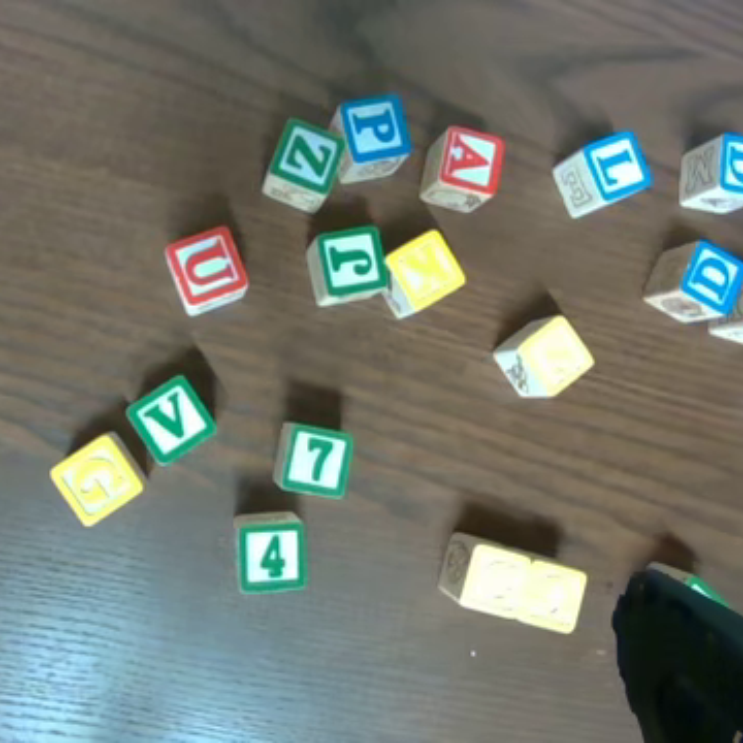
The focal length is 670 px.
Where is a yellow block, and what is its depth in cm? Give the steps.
Pixel: (428, 275)
Edges: (392, 288), (453, 254)
Apparent size = sqrt((453 - 392)^2 + (288 - 254)^2) = 70 px
Actual size: about 3.4 cm
Depth = focal length * actual size / apparent size = 670 * 3.4 / 70 = 32.5 cm
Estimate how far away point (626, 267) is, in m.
0.367
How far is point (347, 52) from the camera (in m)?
0.351
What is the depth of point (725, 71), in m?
0.381
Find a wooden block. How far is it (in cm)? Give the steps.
Pixel: (98, 477)
Edges: (66, 501), (131, 457)
Apparent size = sqrt((131 - 66)^2 + (501 - 457)^2) = 78 px
Actual size: about 3.4 cm
Depth = focal length * actual size / apparent size = 670 * 3.4 / 78 = 29.2 cm
